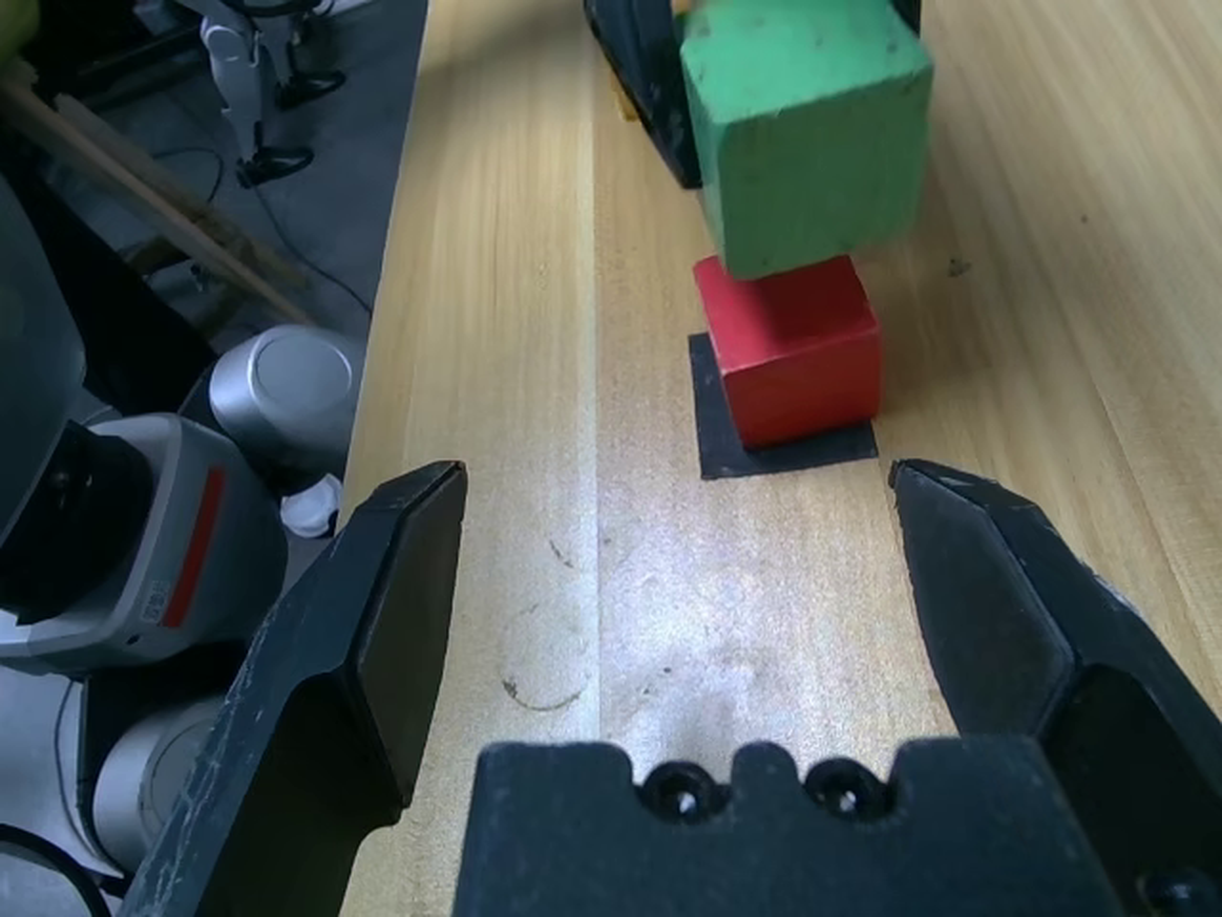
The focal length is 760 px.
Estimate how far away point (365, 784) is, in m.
0.088
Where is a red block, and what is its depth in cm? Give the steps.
Pixel: (787, 348)
Edges: (714, 357), (876, 318)
Size in pixels = √((876 − 714)² + (357 − 318)²) = 167 px
Physical size ≈ 4.0 cm
Distance from the camera = focal length × physical size ÷ size in pixels = 760 × 4.0 ÷ 167 = 18.2 cm
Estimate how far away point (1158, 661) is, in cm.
7.6
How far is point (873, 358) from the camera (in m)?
0.190
